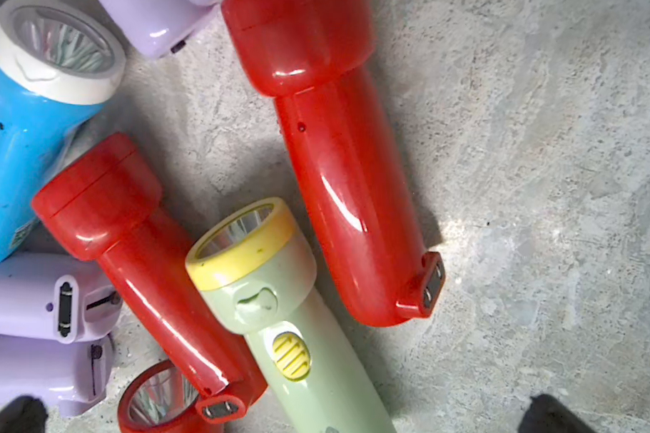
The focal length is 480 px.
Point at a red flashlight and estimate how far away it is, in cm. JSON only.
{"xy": [96, 207], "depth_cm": 18.7}
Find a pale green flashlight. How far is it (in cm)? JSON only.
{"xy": [253, 264], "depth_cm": 17.1}
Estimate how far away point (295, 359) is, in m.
0.180
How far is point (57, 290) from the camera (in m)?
0.214
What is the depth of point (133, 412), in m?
0.222
